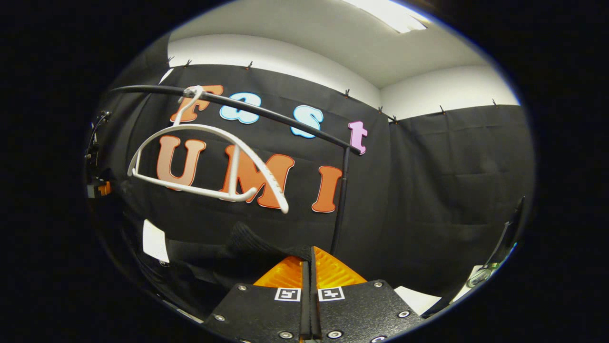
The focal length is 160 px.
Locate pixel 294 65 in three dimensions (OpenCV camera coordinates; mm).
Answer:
(-134, -1466, 1355)

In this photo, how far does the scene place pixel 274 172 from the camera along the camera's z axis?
802 millimetres

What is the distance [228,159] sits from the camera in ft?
2.407

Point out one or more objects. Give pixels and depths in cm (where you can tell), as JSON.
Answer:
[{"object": "garment", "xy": [257, 243]}, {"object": "dark rail", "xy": [266, 114], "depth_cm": 27.5}, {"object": "bare white hanger", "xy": [209, 162]}]

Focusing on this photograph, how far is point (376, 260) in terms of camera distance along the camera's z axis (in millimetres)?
1017

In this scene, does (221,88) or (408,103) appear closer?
(221,88)

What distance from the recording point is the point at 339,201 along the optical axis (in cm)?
39.8

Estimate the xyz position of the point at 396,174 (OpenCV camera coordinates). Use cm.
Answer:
(77.3, -0.5, 113.8)

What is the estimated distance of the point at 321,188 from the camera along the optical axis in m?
0.900

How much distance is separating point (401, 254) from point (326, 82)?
215.3cm

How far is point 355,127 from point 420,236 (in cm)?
107.4

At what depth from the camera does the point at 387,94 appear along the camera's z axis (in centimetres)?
185.0

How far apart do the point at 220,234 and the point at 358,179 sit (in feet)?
3.138

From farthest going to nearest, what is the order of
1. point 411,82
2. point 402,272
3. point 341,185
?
1. point 411,82
2. point 402,272
3. point 341,185

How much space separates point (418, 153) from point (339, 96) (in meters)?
0.842

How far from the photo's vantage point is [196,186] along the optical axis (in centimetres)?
65.4

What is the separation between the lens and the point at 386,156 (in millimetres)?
1161

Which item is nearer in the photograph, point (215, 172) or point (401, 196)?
point (215, 172)
